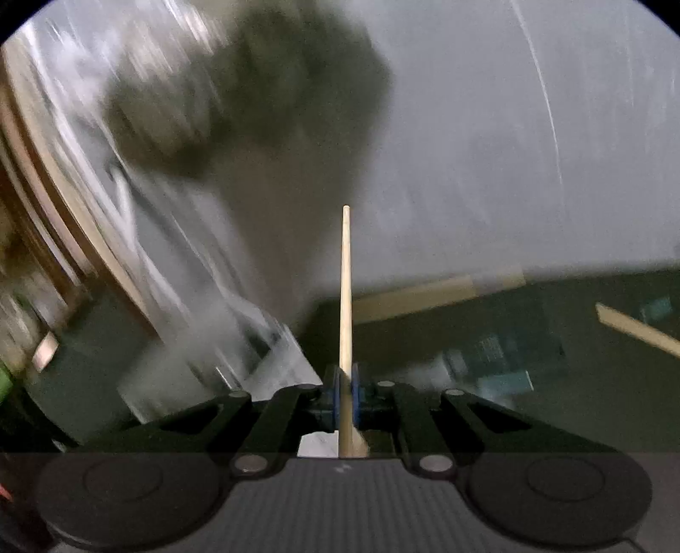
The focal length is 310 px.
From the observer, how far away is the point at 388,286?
0.46 metres

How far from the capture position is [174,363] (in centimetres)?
23.2

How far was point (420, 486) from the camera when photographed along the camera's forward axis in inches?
1.90

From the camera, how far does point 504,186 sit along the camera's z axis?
300 mm

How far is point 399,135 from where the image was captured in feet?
1.01

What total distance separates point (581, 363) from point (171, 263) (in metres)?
0.66

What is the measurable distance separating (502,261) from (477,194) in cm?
9.7

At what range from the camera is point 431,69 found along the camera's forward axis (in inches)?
9.65

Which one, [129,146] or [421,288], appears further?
[421,288]

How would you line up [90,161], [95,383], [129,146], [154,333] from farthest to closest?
[95,383], [154,333], [90,161], [129,146]

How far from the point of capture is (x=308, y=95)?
1.008 ft

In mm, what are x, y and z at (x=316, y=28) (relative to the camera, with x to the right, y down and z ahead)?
(-22, -214, 190)

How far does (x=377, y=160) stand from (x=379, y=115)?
5.5 cm

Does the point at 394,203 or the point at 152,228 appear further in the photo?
the point at 152,228

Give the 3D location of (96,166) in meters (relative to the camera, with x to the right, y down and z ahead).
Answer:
(-0.441, -0.225, 0.401)

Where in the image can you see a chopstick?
(345,306)

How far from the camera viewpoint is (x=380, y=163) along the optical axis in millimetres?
340

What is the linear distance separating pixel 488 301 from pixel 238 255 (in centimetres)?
41.8
